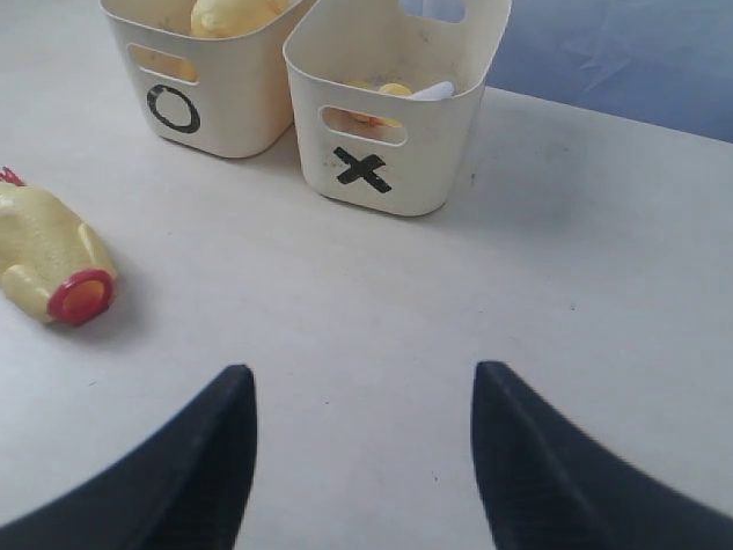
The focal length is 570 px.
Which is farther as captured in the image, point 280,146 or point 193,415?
point 280,146

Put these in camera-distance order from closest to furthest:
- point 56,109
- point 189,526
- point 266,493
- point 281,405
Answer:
point 189,526, point 266,493, point 281,405, point 56,109

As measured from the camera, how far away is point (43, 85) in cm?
69.1

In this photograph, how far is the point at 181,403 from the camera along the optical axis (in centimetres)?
43.1

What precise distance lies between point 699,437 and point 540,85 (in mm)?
569

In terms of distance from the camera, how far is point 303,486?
1.298 feet

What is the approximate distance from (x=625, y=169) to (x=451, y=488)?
0.415 metres

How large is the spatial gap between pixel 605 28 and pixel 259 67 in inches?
19.07

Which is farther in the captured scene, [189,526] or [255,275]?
[255,275]

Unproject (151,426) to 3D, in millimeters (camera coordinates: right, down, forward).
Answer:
(-155, 109, 419)

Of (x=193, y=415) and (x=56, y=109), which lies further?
(x=56, y=109)

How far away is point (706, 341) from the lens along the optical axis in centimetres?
48.5

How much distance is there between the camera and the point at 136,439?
413 millimetres

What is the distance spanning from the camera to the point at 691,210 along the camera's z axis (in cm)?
58.9

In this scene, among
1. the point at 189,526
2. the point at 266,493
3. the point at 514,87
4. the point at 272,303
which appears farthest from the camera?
the point at 514,87

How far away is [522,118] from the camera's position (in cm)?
68.3

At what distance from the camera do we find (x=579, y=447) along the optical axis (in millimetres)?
86

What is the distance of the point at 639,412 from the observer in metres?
0.440

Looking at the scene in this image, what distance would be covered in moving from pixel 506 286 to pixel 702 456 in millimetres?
191

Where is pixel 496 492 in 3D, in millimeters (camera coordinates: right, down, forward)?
(24, 39, 106)

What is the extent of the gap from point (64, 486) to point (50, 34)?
0.643 m

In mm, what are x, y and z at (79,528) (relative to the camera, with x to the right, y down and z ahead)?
(-32, 28, 65)

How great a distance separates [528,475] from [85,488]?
6.2 centimetres
